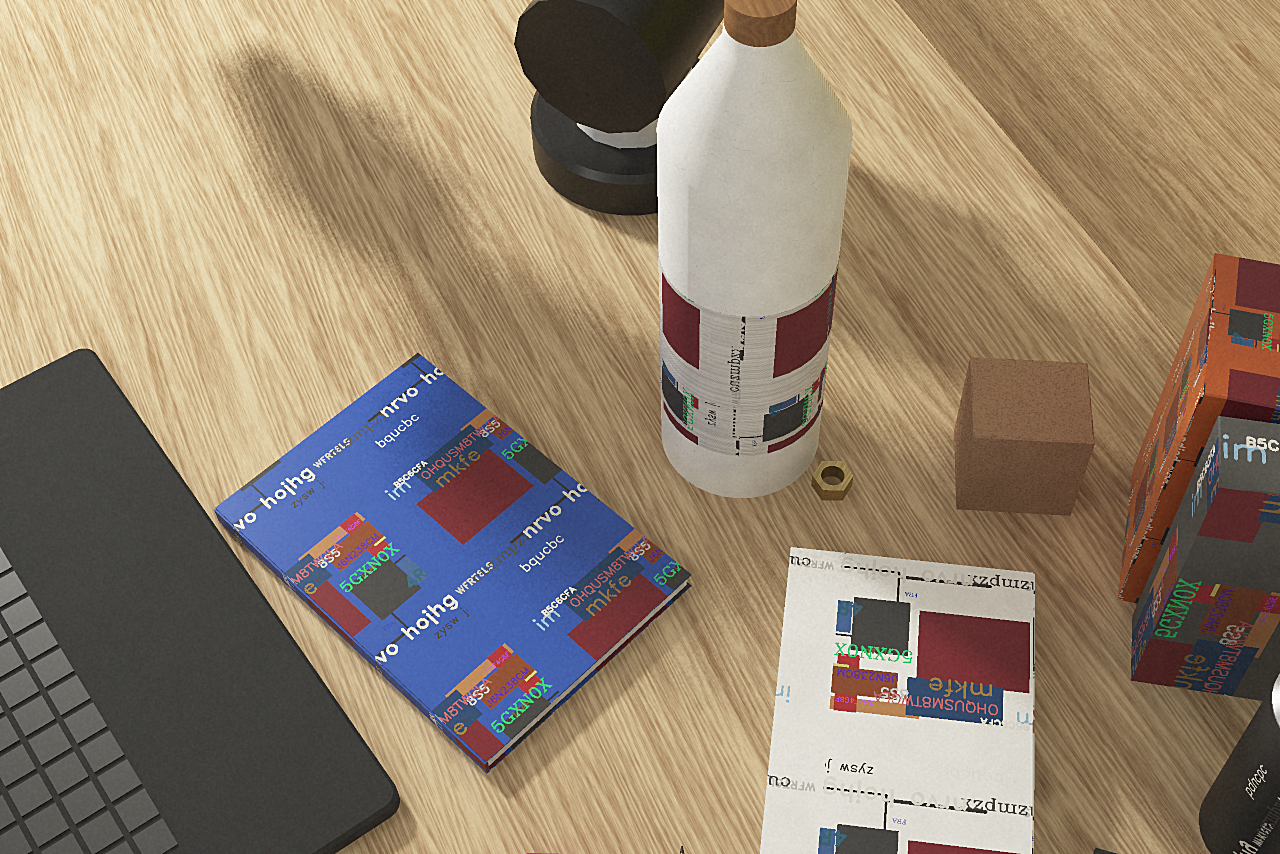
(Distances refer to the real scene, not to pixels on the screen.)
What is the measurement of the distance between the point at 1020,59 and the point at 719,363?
1415 millimetres

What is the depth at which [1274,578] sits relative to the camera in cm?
76.9

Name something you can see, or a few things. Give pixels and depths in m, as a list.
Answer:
- book [454, 557]: 0.902 m

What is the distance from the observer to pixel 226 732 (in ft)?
2.773

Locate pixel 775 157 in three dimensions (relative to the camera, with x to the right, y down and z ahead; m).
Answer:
(0.058, -0.116, 0.737)

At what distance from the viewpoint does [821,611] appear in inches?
33.74

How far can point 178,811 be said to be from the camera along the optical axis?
0.821 metres

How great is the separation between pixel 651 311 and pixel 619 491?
128mm

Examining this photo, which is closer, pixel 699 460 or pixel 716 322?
pixel 716 322

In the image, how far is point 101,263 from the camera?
1.043 meters

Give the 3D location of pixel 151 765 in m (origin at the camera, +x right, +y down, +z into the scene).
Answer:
(-0.238, 0.165, 0.836)

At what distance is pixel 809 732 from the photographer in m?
0.819

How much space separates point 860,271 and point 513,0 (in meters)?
0.331

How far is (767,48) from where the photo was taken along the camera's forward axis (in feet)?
2.338

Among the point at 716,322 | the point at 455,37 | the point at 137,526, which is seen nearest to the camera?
the point at 716,322

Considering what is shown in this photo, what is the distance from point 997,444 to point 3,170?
64.8cm

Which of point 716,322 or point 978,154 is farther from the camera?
point 978,154

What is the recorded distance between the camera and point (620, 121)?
0.999 m
